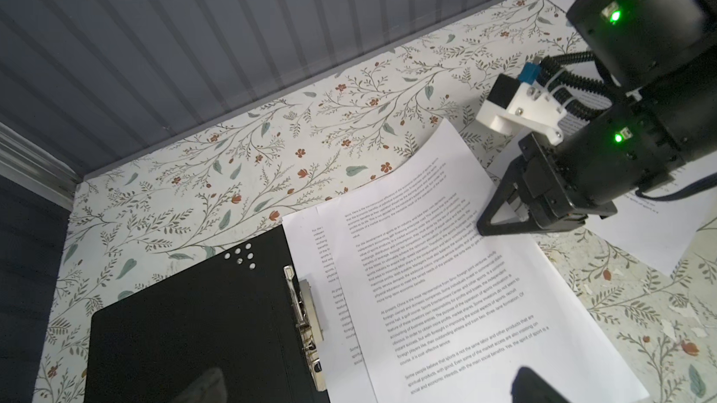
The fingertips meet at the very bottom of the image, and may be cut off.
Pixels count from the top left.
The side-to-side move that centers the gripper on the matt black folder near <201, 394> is 0.046 m to the left.
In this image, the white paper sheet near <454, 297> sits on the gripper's right.
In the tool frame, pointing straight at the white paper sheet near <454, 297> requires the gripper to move down.
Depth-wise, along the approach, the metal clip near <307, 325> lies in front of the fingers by 0.179 m.
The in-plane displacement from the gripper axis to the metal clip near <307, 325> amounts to 0.063 m to the left and 0.156 m down.
